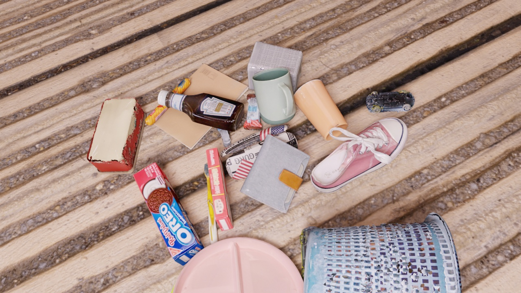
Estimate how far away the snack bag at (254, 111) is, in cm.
86.8
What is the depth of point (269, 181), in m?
0.73
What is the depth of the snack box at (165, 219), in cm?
74.5
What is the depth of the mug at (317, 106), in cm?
82.6
